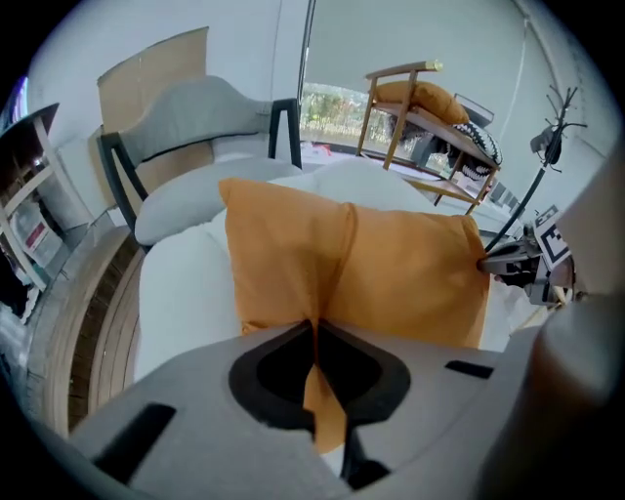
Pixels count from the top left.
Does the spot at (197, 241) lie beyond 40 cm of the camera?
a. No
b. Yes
a
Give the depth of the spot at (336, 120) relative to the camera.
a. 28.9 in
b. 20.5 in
a
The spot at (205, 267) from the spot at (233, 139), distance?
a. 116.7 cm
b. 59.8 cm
b
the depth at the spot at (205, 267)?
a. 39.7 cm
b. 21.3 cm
b
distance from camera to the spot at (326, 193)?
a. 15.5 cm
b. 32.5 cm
b
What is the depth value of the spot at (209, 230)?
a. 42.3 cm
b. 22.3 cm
b
